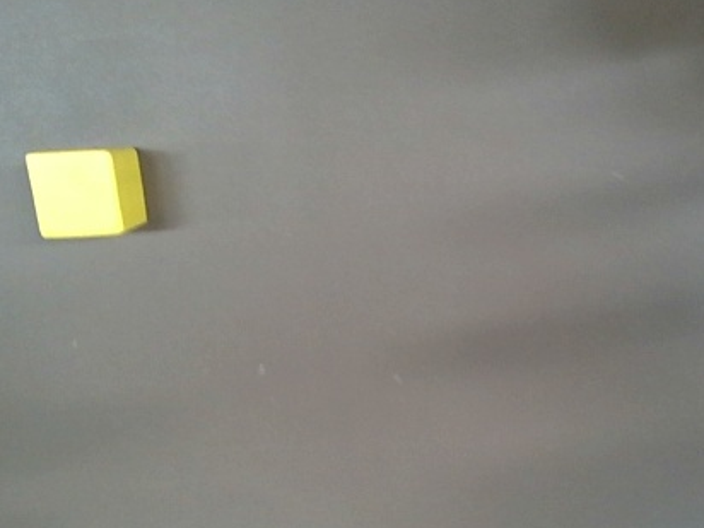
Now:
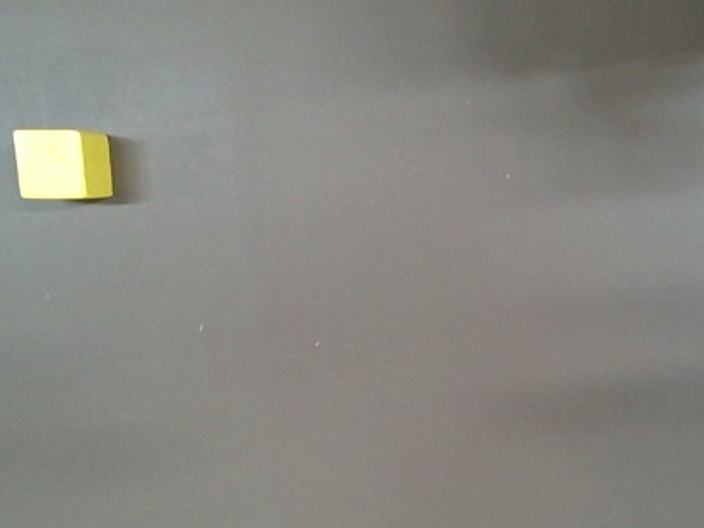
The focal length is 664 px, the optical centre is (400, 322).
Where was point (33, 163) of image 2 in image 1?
[53, 194]
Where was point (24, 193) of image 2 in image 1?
[45, 232]
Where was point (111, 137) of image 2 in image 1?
[141, 150]
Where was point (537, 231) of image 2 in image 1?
[649, 237]
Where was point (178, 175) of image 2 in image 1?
[225, 192]
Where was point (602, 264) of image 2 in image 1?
out of view
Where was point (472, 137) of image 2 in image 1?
[576, 131]
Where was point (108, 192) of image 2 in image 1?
[142, 218]
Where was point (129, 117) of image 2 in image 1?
[160, 124]
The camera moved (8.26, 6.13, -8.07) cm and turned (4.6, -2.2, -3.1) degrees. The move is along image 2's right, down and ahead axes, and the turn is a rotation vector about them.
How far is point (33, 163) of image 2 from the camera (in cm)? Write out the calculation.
In image 1: (53, 194)
Lens distortion: small
Without the rotation = (53, 194) rotated by (-4.6, 2.2, 3.1) degrees = (95, 233)
Disparity in y = 233 - 163 = 70 px
Pixels from centre = 233 - 322 = -89 px
Depth = (focal length * move down - pixels from centre * move ahead) / disparity = (664 * 6.13 - (-89) * (-8.07)) / 70 = (4070.32 - 718.23) / 70 = 3352.09 / 70 = 47.9 cm
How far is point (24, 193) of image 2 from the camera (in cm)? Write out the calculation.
In image 1: (45, 232)
Lens distortion: small
Without the rotation = (45, 232) rotated by (-4.6, 2.2, 3.1) degrees = (84, 269)
Disparity in y = 269 - 193 = 76 px
Pixels from centre = 269 - 322 = -53 px
Depth = (focal length * move down - pixels from centre * move ahead) / disparity = (664 * 6.13 - (-53) * (-8.07)) / 76 = (4070.32 - 427.71) / 76 = 3642.61 / 76 = 47.9 cm
